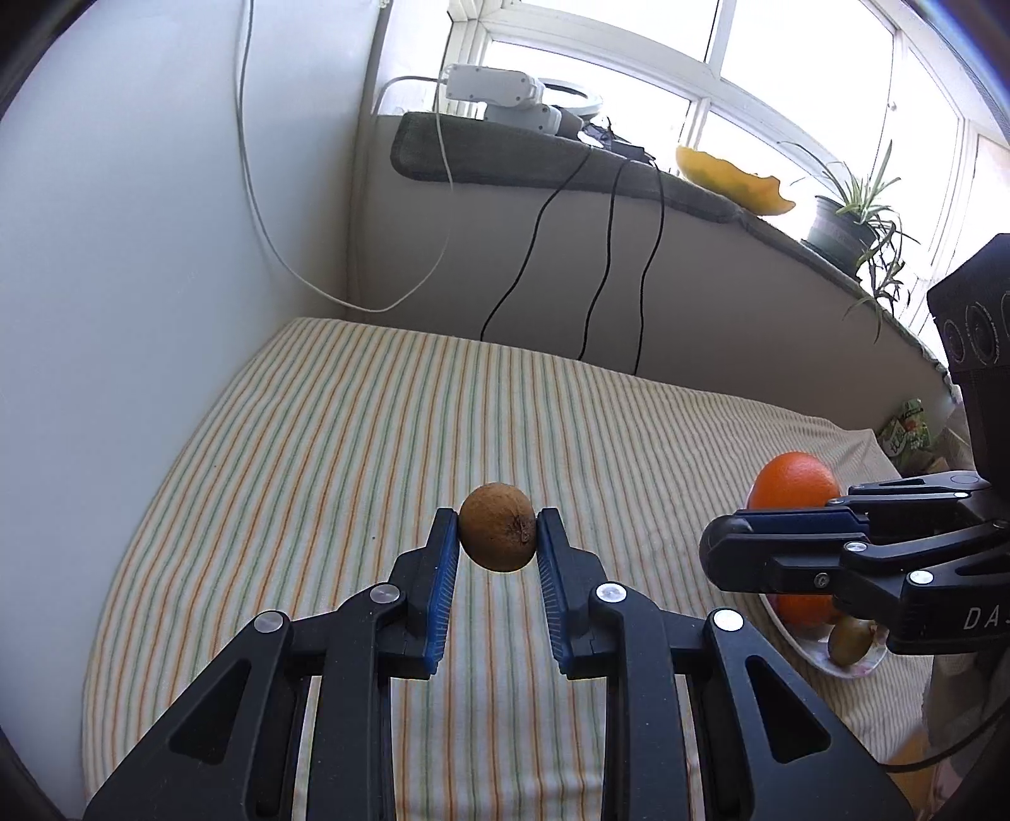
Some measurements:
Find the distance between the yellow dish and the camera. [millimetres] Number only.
354
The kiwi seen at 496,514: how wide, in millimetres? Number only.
23
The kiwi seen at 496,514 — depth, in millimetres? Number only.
110
